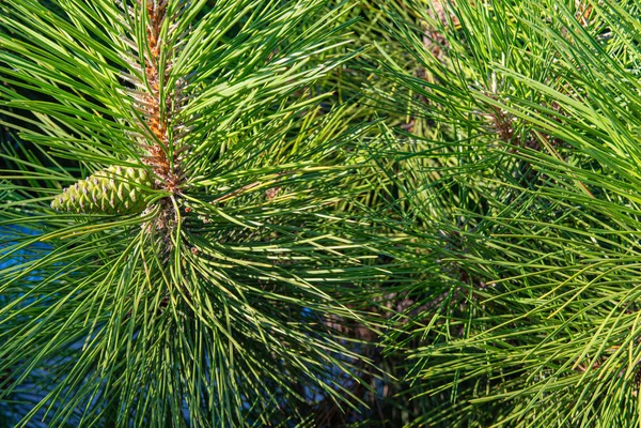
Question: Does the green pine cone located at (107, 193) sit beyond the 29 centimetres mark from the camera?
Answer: yes

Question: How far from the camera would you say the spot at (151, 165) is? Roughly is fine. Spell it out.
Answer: seventy centimetres

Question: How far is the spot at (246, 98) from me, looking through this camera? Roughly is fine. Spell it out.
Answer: sixty-seven centimetres

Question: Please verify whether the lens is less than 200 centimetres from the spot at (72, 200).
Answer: yes

